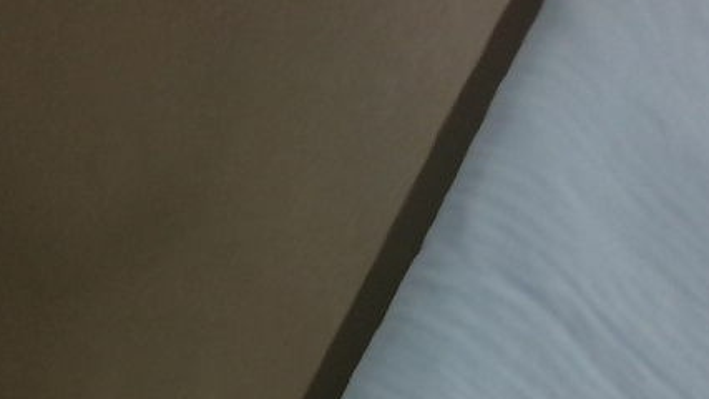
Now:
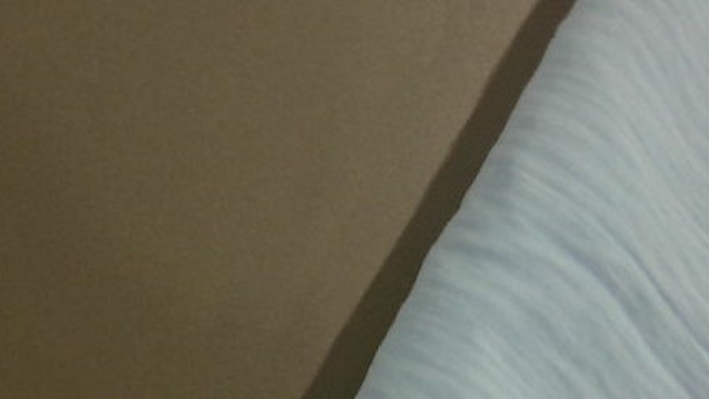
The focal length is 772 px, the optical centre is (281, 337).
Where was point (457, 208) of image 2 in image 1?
[419, 253]
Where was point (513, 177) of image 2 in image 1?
[466, 223]
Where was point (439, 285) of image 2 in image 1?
[404, 319]
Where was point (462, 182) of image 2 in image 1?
[422, 230]
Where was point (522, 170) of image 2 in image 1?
[473, 215]
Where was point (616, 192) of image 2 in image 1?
[555, 229]
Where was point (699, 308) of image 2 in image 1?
[634, 324]
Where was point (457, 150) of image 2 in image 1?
[416, 203]
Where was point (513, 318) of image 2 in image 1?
[473, 345]
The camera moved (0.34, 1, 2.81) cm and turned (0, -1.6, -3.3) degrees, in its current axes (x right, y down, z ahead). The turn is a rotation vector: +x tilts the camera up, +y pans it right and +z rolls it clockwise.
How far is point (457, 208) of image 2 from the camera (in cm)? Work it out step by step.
Same point in image 1: (419, 253)
Lens distortion: small
Corrected for the turn = (419, 253) rotated by (0, 1.6, 3.3) degrees = (446, 261)
Disparity in y = 261 - 208 = 53 px
Pixels from centre = 261 - 337 = -76 px
Depth = (focal length × move down - pixels from centre × move ahead) / disparity = (772 × 1 - (-76) × 2.81) / 53 = (772 - (-213.56)) / 53 = 985.56 / 53 = 18.6 cm
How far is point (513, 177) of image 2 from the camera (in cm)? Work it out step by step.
Same point in image 1: (466, 223)
Lens distortion: small
Corrected for the turn = (466, 223) rotated by (0, 1.6, 3.3) degrees = (495, 234)
Disparity in y = 234 - 177 = 57 px
Pixels from centre = 234 - 337 = -103 px
Depth = (focal length × move down - pixels from centre × move ahead) / disparity = (772 × 1 - (-103) × 2.81) / 57 = (772 - (-289.43)) / 57 = 1061.43 / 57 = 18.6 cm
